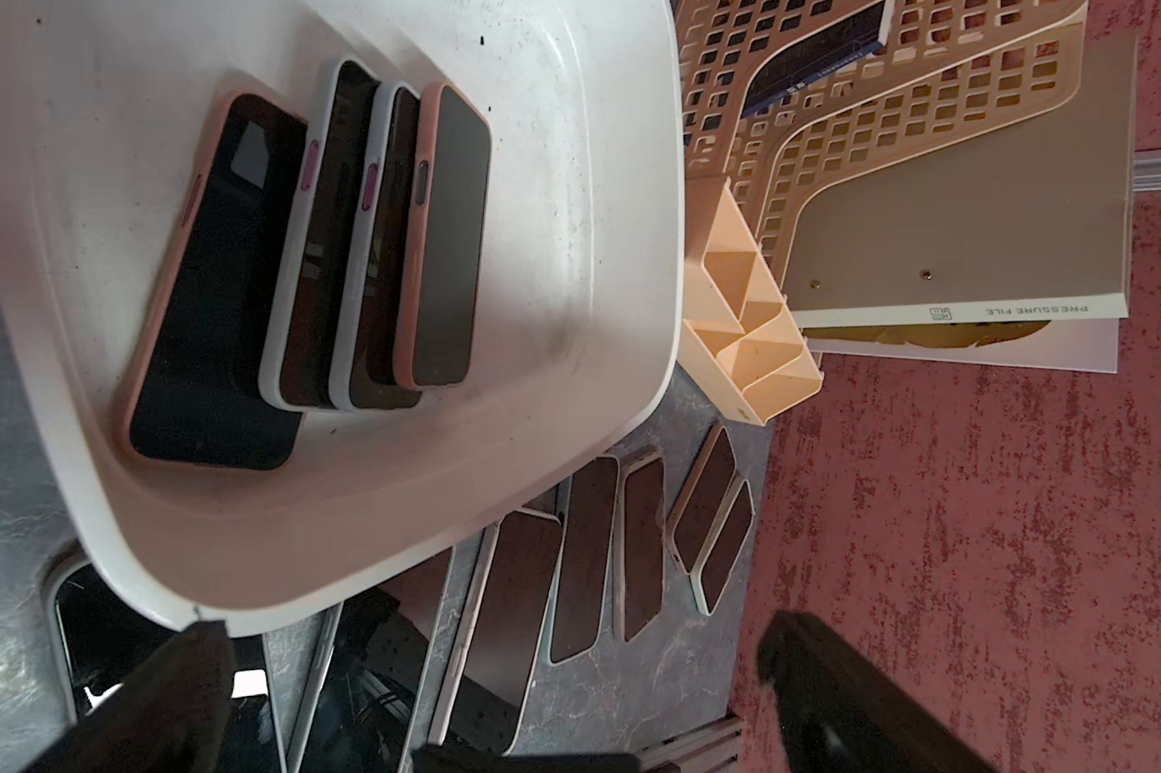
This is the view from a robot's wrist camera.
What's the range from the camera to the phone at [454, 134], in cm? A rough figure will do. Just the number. 30
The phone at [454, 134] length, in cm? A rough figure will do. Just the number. 15
